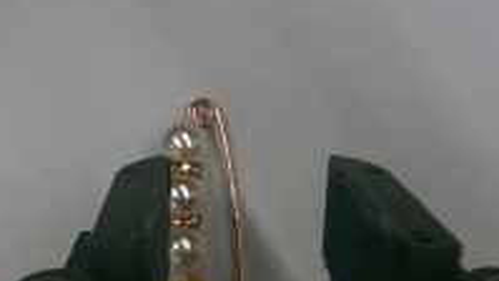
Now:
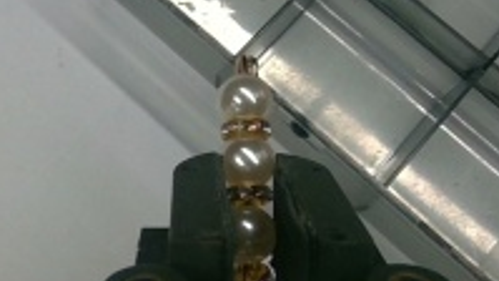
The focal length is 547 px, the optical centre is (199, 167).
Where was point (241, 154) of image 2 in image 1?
moved
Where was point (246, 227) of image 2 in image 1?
moved
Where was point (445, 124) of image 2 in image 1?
out of view
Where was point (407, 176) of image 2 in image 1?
out of view
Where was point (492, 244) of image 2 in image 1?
out of view
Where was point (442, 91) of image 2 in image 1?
out of view
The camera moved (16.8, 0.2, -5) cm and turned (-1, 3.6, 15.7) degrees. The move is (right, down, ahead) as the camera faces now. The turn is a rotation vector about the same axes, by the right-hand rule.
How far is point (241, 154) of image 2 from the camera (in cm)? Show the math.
Match in image 1: it moved, so can't triangulate
Estimated depth ≈ 9.3 cm
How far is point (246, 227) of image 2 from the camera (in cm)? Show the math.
Match in image 1: it moved, so can't triangulate
Estimated depth ≈ 9.3 cm
